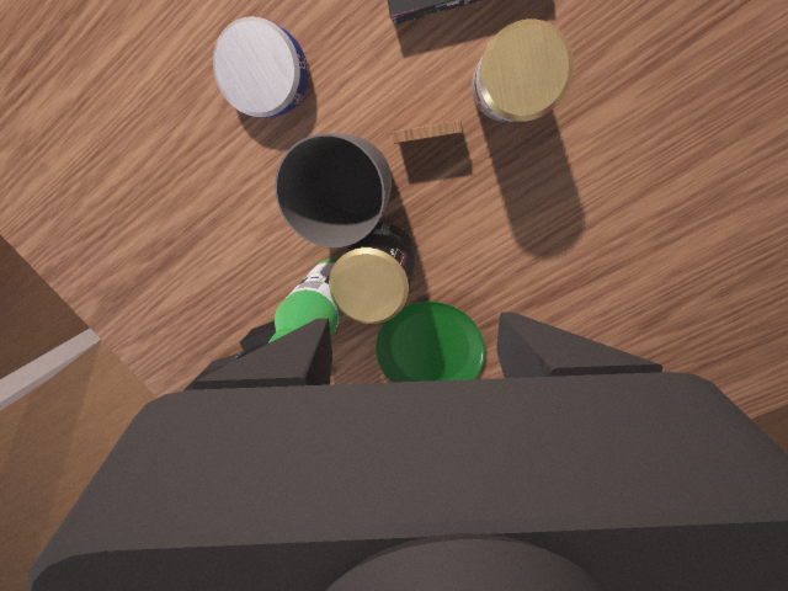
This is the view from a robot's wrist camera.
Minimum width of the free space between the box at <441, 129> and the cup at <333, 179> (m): 0.015 m
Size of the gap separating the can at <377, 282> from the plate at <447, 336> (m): 0.025 m
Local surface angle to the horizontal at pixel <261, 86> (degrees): 0°
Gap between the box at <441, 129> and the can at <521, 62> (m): 0.020 m
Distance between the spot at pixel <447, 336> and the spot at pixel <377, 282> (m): 0.164 m
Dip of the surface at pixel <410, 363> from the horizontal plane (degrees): 0°
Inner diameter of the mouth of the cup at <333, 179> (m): 0.092 m
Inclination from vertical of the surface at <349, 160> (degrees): 90°
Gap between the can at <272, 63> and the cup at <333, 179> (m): 0.047 m
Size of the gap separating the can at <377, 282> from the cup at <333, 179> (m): 0.006 m
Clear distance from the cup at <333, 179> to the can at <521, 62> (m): 0.096 m
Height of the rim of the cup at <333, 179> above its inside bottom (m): 0.106 m
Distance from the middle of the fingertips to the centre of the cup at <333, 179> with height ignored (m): 0.091 m
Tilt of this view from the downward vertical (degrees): 22°
